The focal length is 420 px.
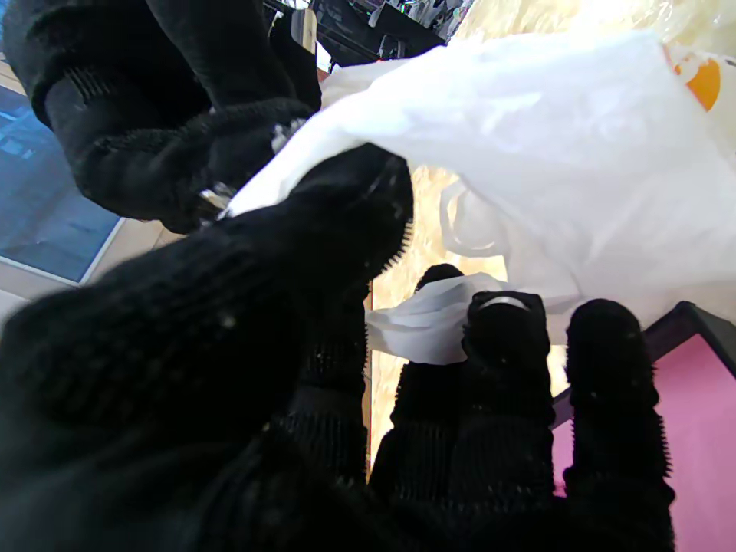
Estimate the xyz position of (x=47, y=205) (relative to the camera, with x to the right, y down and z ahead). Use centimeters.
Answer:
(-30.6, -6.8, 42.0)

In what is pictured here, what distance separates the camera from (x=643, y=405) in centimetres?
10.5

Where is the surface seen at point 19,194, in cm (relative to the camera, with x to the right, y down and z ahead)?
(-32.7, -7.7, 41.2)

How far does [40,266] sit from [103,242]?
5.7cm

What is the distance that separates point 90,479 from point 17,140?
0.542m

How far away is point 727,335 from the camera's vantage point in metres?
0.127

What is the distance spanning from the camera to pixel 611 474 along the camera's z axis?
9.9 cm

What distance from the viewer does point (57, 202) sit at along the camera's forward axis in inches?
16.82

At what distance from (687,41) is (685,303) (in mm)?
230

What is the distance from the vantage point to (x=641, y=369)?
0.107m

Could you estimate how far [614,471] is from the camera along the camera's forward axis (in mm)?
99

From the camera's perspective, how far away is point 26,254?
380 mm

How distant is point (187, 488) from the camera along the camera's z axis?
4.9 cm

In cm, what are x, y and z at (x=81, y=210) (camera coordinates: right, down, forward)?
(-28.5, -6.5, 43.6)

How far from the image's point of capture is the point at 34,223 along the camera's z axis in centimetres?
40.1

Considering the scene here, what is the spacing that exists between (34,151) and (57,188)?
53mm

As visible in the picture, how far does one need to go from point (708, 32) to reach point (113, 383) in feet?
1.165
